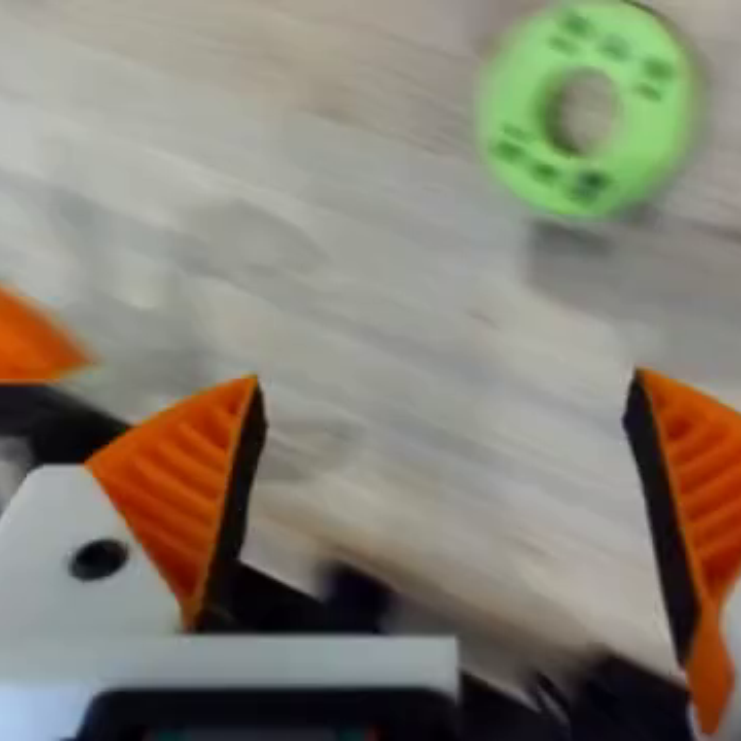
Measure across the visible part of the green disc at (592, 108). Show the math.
Actual span ≈ 9.0 cm
Edges: (478, 108), (694, 108)
Apparent span = 694 - 478 = 216 px
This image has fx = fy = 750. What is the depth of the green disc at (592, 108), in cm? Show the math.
Depth = focal length × actual span / apparent span = 750 × 9.0 / 216 = 31.2 cm
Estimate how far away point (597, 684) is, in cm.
43.0
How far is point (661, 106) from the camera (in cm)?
30.1
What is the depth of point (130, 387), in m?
0.511
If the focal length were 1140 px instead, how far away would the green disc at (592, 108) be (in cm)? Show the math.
Depth = focal length × actual span / apparent span = 1140 × 9.0 / 216 = 47.5 cm
